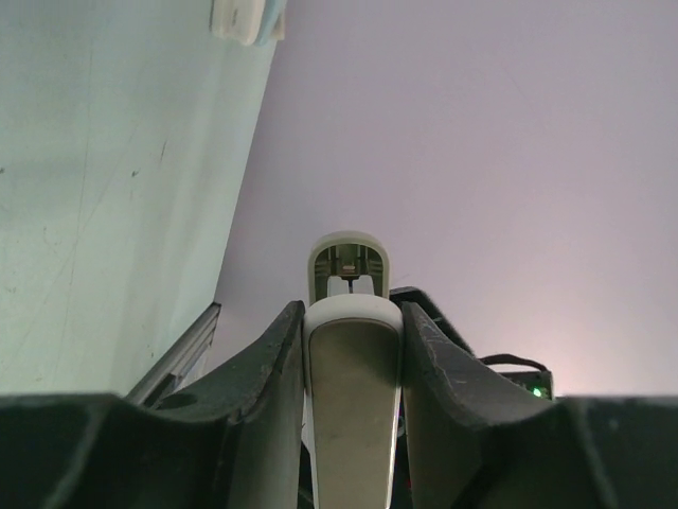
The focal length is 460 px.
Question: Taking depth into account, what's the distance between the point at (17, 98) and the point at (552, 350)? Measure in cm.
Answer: 85.0 cm

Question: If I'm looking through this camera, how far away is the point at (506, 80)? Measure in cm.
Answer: 71.1 cm

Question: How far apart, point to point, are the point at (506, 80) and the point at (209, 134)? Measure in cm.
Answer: 48.1 cm

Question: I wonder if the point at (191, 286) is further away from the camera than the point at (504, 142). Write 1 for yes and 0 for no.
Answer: 0

